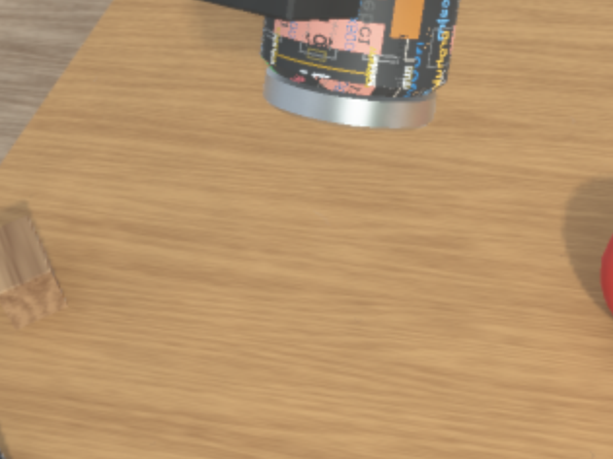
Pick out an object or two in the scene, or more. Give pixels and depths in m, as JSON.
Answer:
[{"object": "block", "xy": [20, 273], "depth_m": 0.634}]

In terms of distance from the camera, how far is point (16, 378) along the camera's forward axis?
0.627 m

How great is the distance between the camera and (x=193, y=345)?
0.622m

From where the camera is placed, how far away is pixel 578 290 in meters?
0.601

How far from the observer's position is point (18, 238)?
652 mm

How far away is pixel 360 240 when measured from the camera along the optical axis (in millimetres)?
652
